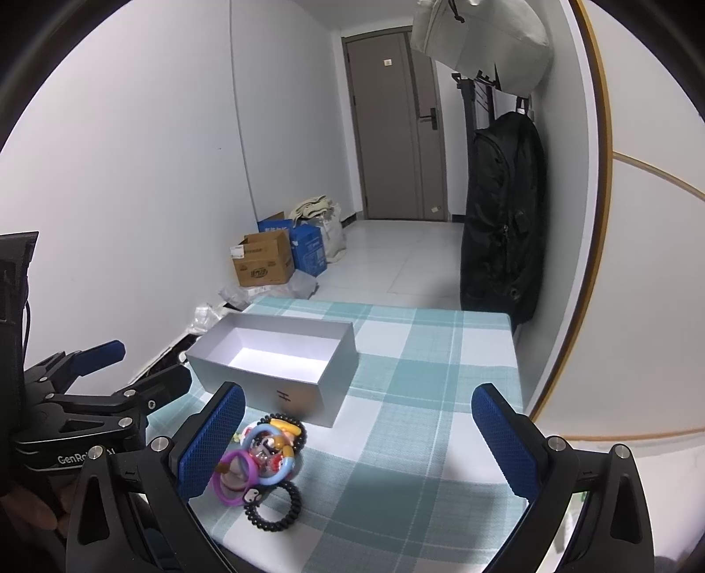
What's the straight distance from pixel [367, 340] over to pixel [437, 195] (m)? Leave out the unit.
2.31
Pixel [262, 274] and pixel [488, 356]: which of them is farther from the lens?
pixel [262, 274]
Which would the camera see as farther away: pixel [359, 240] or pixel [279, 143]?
pixel [359, 240]
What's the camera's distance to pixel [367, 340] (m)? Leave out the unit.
0.36
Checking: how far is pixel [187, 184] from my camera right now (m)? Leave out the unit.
0.94
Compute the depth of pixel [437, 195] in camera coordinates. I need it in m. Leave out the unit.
2.30
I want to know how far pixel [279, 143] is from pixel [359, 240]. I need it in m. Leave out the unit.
0.99
